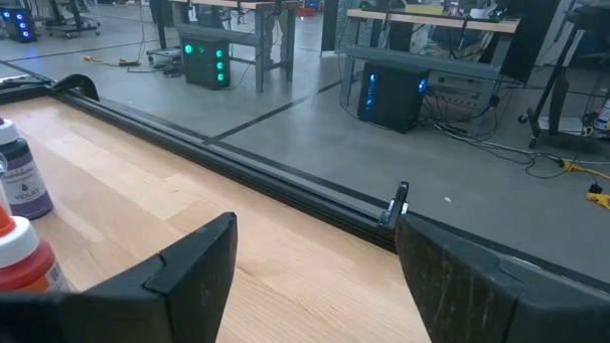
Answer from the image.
- tool tip to the red bottle located at (13, 256), in tool frame
I need it in mm.
= left 155, down 43, forward 48
- The purple bottle located at (24, 189) — how far ahead of the fingertips along the approach axis, in mm? Just the number.
= 187
- Where's the purple bottle located at (24, 189) relative to the claw, left or right?
= left
